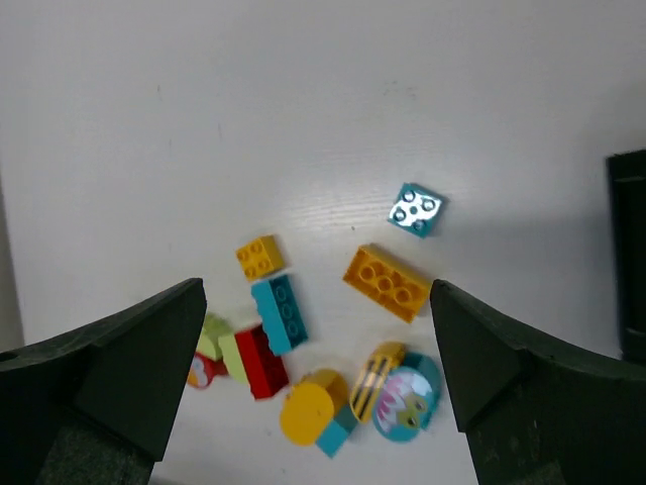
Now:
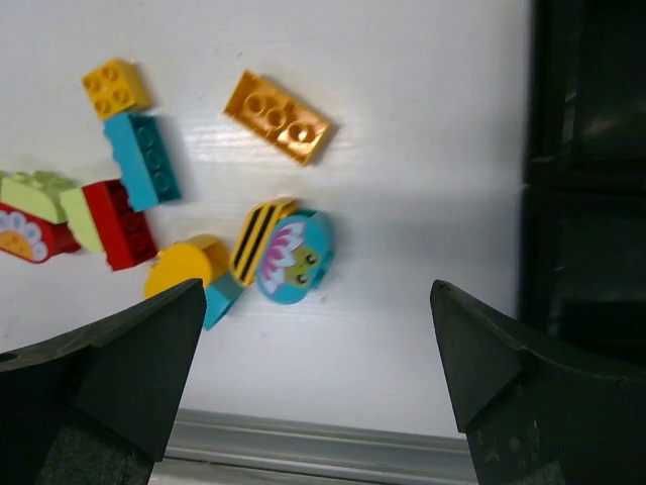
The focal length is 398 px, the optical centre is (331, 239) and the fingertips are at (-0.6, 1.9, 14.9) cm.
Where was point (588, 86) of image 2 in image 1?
out of view
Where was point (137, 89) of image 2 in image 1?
[274, 255]
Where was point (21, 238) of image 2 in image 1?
[191, 369]
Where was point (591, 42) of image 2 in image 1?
out of view
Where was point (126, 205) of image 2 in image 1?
[266, 348]
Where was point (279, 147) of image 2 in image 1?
[387, 306]
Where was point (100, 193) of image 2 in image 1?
[247, 338]
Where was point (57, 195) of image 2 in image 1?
[216, 338]
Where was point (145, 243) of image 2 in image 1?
[280, 375]
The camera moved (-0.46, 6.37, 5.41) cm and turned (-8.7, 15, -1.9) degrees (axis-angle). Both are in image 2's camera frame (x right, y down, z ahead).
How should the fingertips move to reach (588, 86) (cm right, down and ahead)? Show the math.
In image 1: out of view, so can't triangulate
Depth by eye ≈ 21.2 cm
Right of the camera ≈ 13.9 cm
Down from the camera ≈ -8.3 cm
Offset = (right, down, depth) - fingertips = (13.9, -8.3, 21.2) - (-0.6, 1.9, 14.9) = (14.5, -10.2, 6.3) cm
Is that point where the fingertips would close? no
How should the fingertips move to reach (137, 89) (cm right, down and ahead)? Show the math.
In image 1: (274, 255)
Lens distortion: small
Corrected for the turn = (274, 255) rotated by (8.7, -15, 1.9) degrees = (160, 189)
Shift in y = 189 - 89 = 100 px
Pixels from centre = 189 - 239 = -50 px
Depth = (focal length · move down - pixels from centre · move ahead) / shift = (398 · 6.37 - (-50) · 5.41) / 100 = (2535.26 - (-270.5)) / 100 = 2805.76 / 100 = 28.1 cm
Right of the camera ≈ -13.9 cm
Down from the camera ≈ -10.7 cm
Offset = (right, down, depth) - fingertips = (-13.9, -10.7, 28.1) - (-0.6, 1.9, 14.9) = (-13.3, -12.6, 13.2) cm
Is that point where the fingertips would close? no
